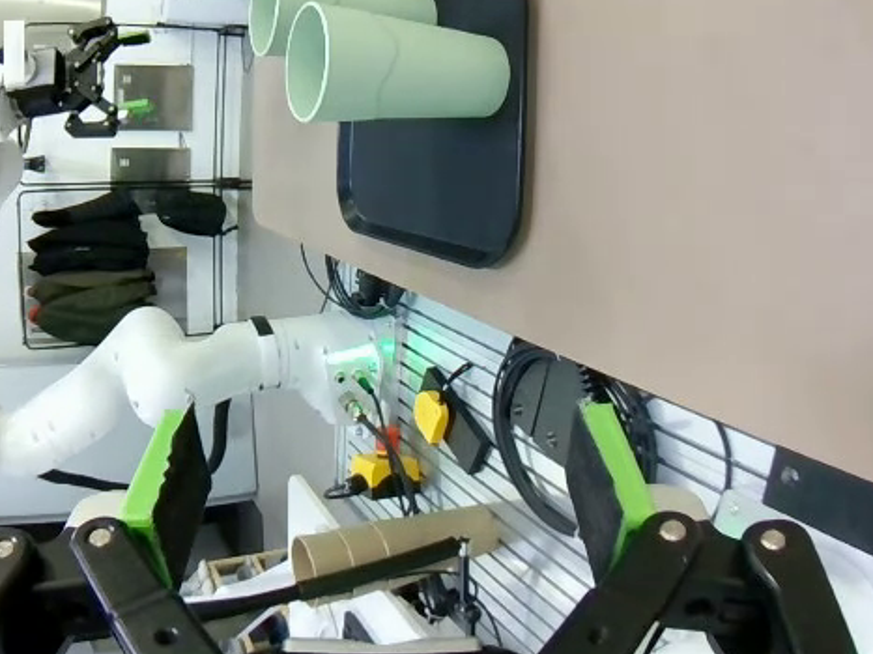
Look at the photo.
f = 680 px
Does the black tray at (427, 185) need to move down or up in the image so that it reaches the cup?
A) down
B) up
B

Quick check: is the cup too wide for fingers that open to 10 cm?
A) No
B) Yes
A

